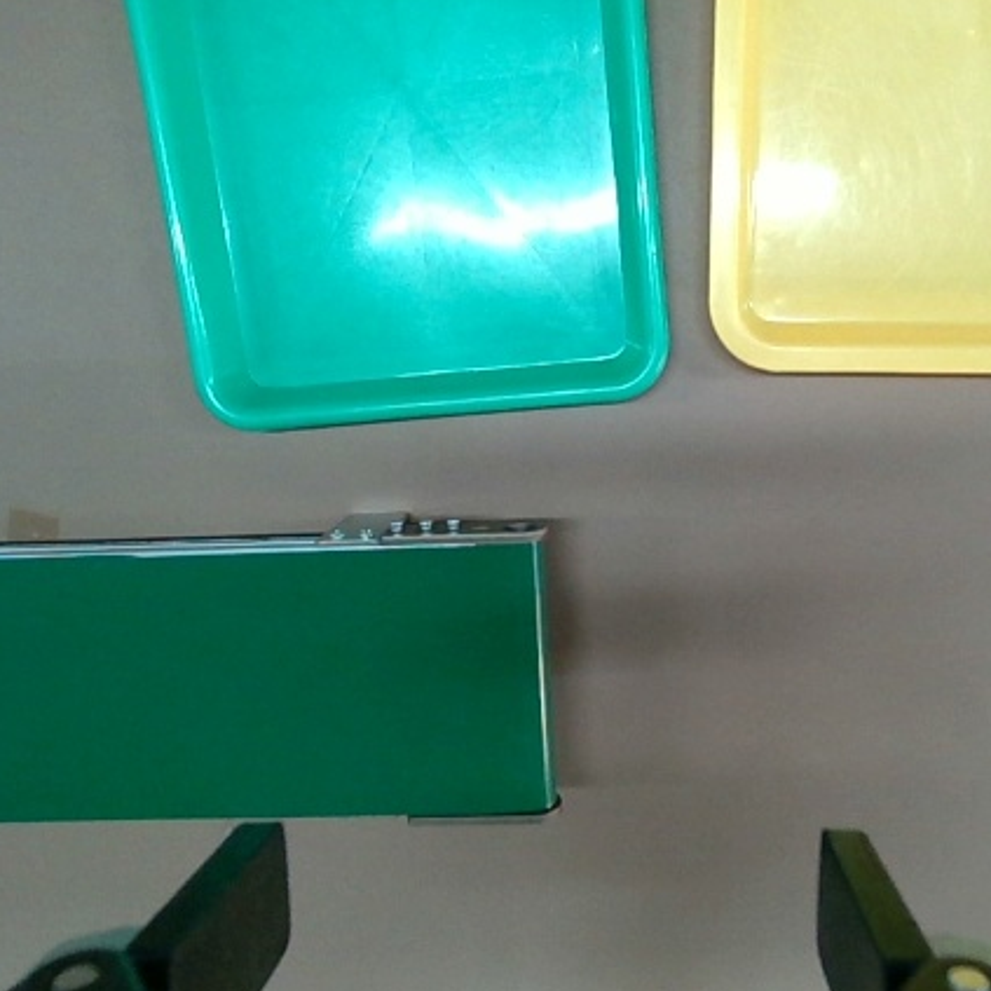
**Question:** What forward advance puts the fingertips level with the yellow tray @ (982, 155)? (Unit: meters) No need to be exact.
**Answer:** About 0.33 m along the axis.

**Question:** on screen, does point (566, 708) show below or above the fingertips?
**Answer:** Point (566, 708) appears above the fingertips in the image.

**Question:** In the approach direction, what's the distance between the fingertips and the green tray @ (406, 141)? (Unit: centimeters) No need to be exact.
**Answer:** The green tray @ (406, 141) is 34 cm ahead.

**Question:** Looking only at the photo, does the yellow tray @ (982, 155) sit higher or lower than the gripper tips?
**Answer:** The yellow tray @ (982, 155) is higher in the photo.

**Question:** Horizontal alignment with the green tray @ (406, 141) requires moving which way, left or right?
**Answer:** Left, no doubt.

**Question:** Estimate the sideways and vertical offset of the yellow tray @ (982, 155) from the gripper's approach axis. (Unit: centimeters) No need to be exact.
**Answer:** It's 20 cm right and 21 cm up.

